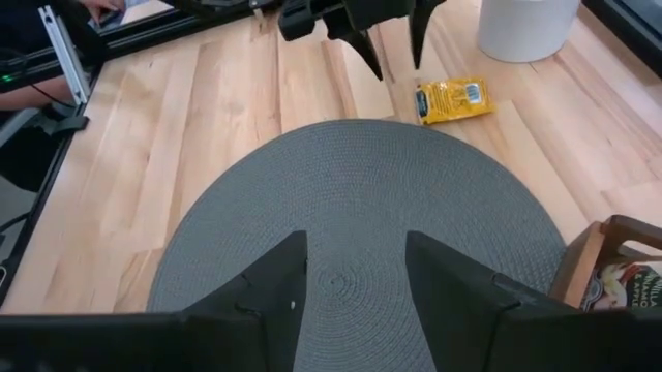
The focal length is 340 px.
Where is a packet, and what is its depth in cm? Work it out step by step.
Position in the image: (452, 99)
Opposite edges: (417, 105), (489, 93)
Size in pixels = √((489 - 417)² + (105 - 93)²) = 73 px
Actual size ≈ 7.4 cm
Depth = focal length · actual size / size in pixels = 340 · 7.4 / 73 = 34.5 cm
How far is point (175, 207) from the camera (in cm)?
38.3
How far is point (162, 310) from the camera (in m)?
0.315
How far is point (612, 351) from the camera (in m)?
0.039
